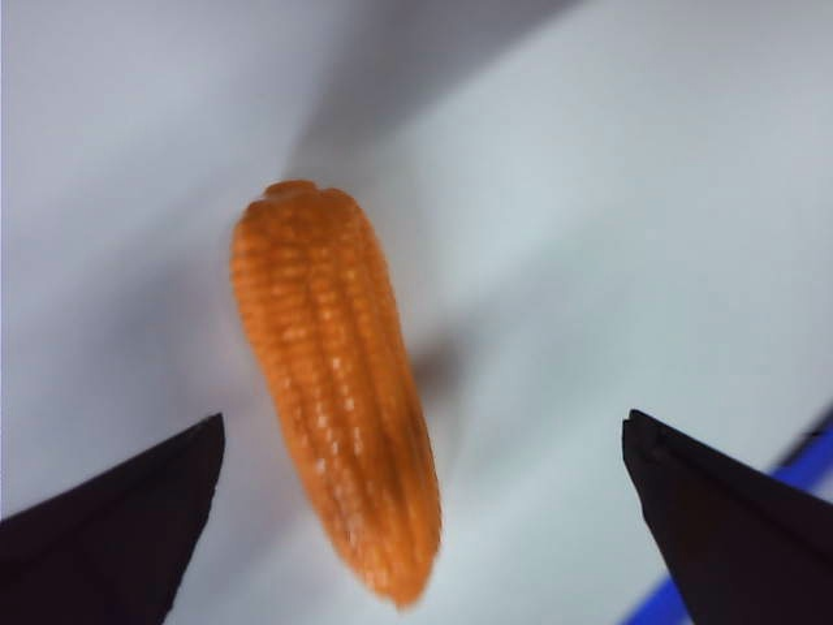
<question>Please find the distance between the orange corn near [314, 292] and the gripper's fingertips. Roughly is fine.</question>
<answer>6 centimetres</answer>
